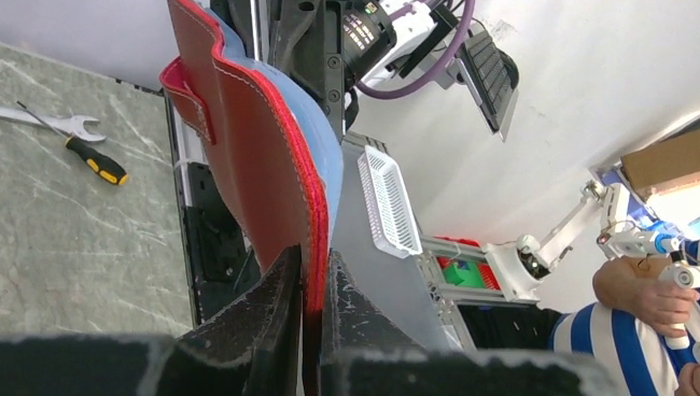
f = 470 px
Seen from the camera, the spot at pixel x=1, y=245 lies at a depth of 46.2 centimetres.
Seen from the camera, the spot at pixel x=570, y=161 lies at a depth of 214.6 centimetres.
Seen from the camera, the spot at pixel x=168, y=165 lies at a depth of 67.8 centimetres.
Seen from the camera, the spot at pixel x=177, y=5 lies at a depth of 17.6 centimetres.
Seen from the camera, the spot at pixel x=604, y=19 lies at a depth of 132.8 centimetres.
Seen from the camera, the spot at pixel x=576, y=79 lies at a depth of 155.3 centimetres.
